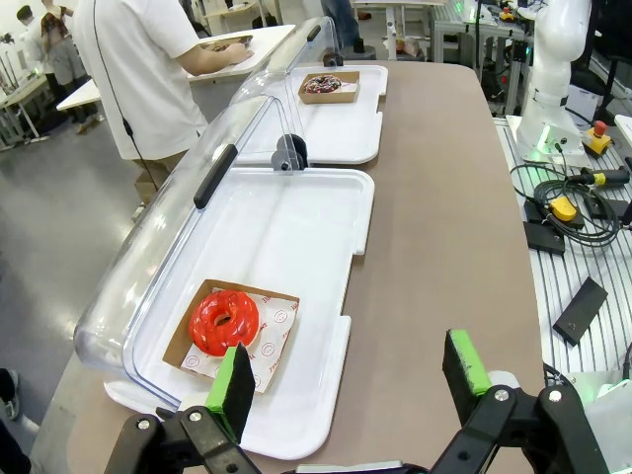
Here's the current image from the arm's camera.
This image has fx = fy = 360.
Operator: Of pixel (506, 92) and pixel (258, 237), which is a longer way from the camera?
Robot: pixel (506, 92)
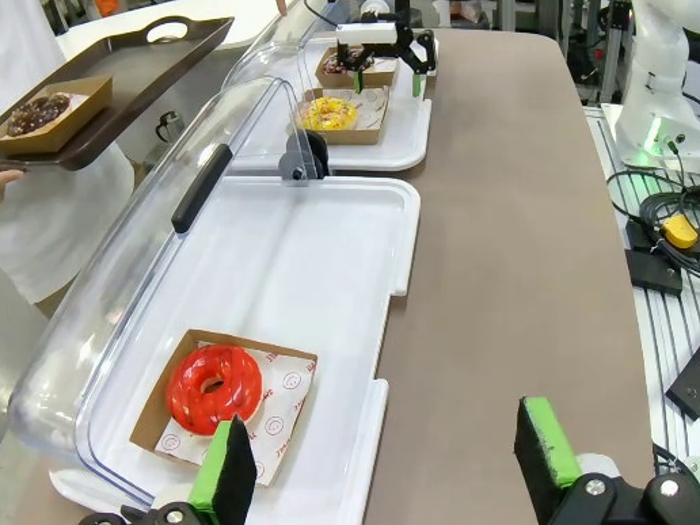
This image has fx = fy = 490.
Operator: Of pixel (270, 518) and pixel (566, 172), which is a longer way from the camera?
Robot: pixel (566, 172)
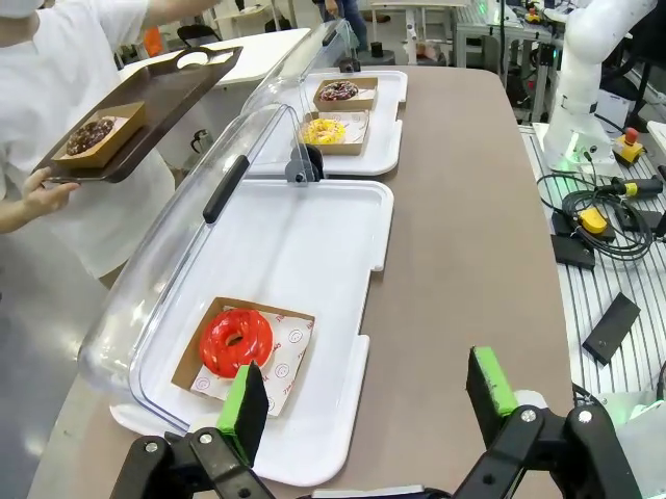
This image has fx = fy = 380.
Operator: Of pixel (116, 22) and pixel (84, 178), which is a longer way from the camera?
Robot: pixel (116, 22)
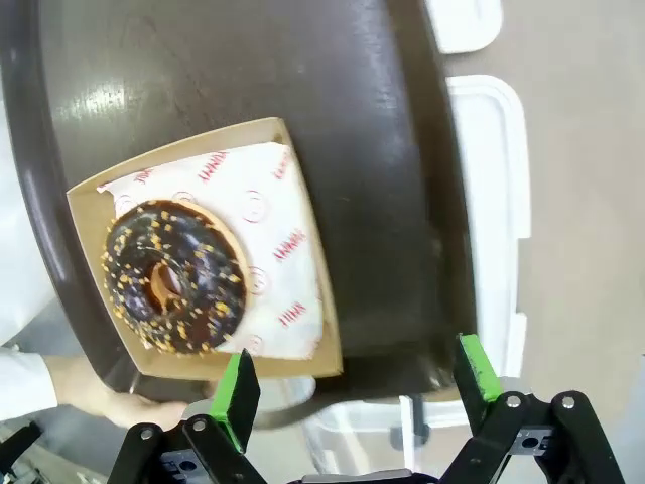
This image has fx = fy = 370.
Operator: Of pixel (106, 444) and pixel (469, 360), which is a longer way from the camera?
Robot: pixel (106, 444)
